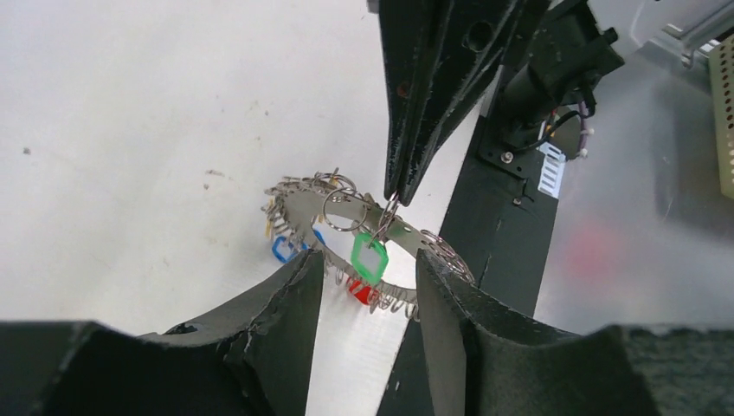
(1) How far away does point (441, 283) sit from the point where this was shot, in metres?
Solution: Somewhere near 0.104 m.
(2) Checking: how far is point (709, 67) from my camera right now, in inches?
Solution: Point (709, 67) sits about 23.3 in away.
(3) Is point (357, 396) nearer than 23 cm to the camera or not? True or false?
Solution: False.
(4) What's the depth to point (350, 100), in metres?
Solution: 0.426 m or so.
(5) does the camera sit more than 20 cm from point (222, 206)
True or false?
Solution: True.
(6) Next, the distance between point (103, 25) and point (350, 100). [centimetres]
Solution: ~26.7 cm
